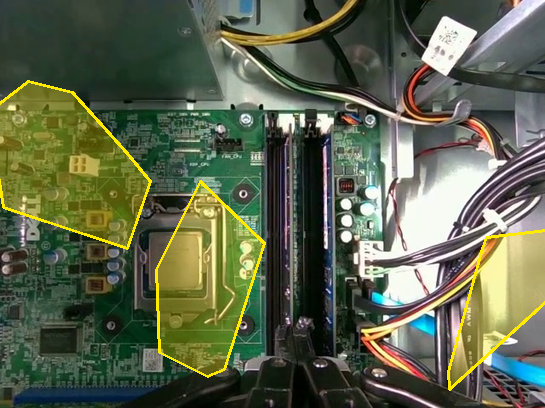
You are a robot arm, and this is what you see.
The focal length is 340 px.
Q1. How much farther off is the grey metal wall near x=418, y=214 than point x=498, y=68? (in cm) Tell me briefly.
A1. 7.4cm behind.

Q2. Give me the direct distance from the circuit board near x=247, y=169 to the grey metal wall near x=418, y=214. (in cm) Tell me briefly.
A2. Best guess: 11.0cm.

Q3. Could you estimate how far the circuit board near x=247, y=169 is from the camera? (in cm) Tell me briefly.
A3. Close to 19.6cm.

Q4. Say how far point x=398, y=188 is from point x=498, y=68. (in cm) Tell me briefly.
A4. About 8.7cm.

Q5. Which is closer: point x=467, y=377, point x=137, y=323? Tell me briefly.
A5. Point x=467, y=377 is the nearer one.

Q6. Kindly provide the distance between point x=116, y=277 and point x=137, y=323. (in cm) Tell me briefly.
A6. Approximately 2.9cm.

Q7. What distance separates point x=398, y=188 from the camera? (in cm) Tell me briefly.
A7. About 21.0cm.

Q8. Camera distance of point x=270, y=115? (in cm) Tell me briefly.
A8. It's roughly 19.2cm from the lens.

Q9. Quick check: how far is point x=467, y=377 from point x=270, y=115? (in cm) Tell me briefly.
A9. Approximately 15.6cm.

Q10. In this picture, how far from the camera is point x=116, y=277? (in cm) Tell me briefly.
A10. Depth: 18.4cm.

